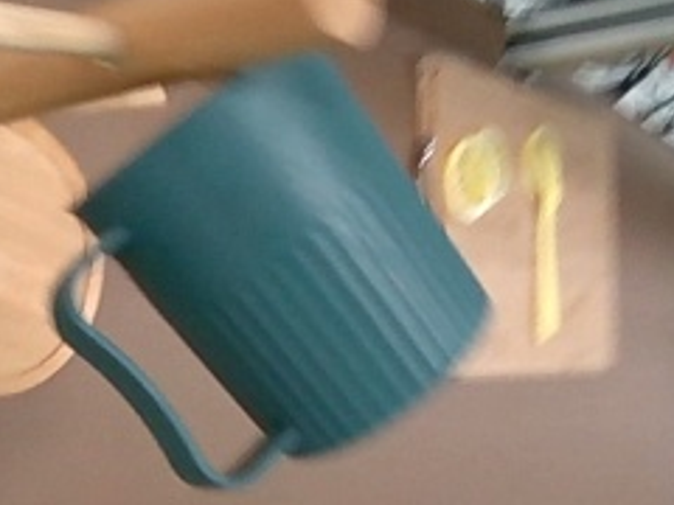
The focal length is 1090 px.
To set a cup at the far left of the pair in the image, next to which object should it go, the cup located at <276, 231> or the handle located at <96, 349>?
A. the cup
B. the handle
B. the handle
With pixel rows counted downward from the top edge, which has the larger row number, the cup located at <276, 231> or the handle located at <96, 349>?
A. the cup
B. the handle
B. the handle
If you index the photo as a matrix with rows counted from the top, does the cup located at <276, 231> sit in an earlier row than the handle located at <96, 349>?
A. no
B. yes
B. yes
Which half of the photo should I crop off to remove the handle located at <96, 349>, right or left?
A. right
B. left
B. left
